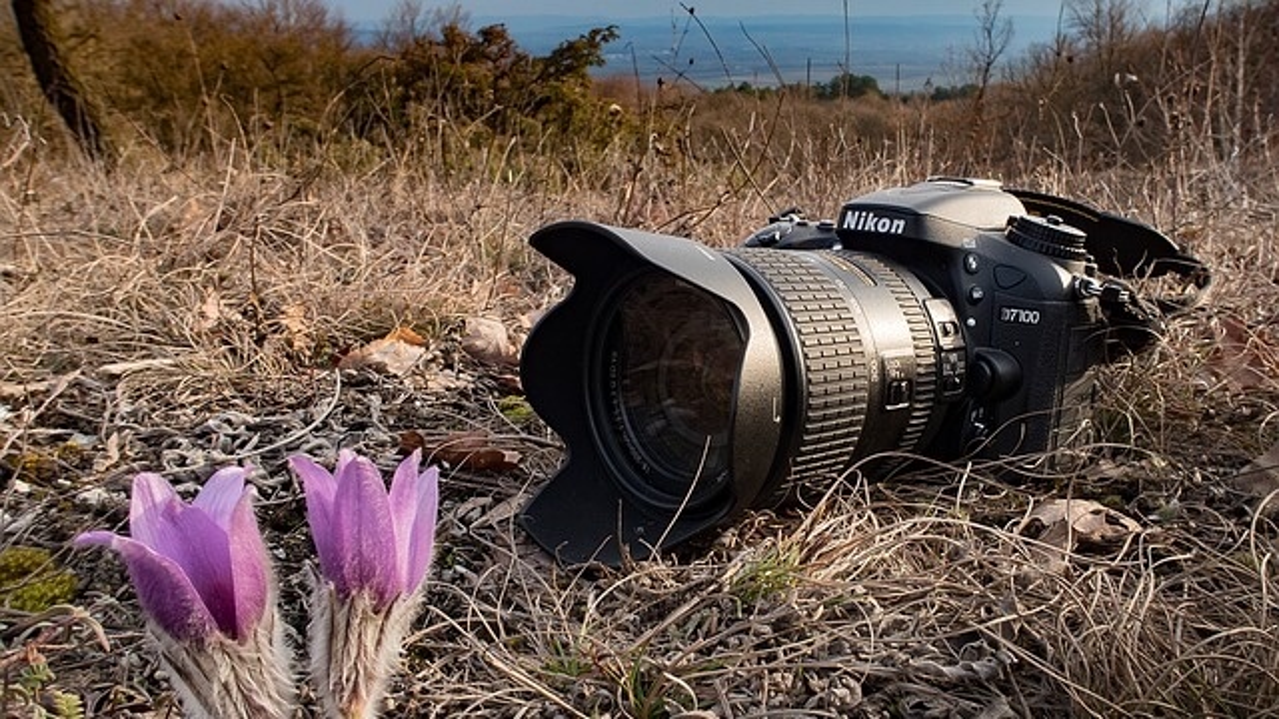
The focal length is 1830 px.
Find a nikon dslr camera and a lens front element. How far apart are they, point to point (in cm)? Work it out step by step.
Nikon dslr camera: pixel (822, 352), depth ≈ 54.5 cm
Lens front element: pixel (670, 390), depth ≈ 58.4 cm
Difference across the image ≈ 4.6 cm
Depth difference = 58.4 - 54.5 = 3.9 cm
Distance = √(difference across the image² + depth difference²) = √(4.6² + 3.9²) = 6.0 cm
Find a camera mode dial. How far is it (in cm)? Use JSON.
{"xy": [1048, 236], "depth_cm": 60.4}
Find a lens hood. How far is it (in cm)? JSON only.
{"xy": [584, 422], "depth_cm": 59.7}
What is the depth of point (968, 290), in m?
0.611
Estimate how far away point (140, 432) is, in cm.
63.5
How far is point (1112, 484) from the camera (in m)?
0.632
